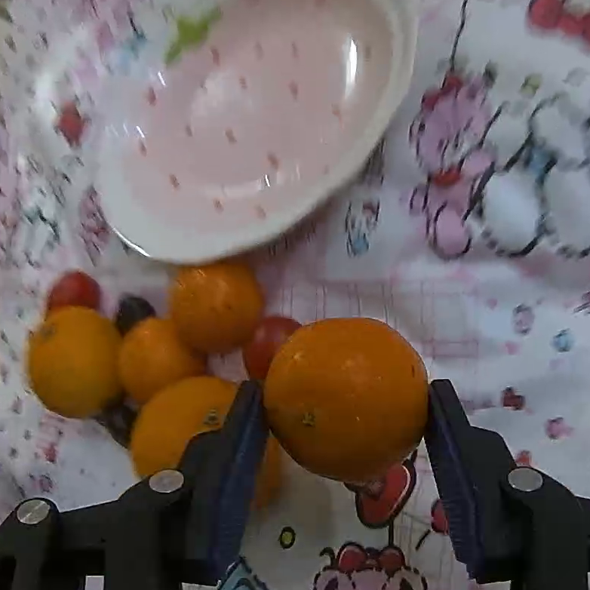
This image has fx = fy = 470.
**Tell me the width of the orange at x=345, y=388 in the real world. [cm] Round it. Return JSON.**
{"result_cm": 4}

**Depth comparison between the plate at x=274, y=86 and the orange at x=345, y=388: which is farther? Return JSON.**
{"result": "plate"}

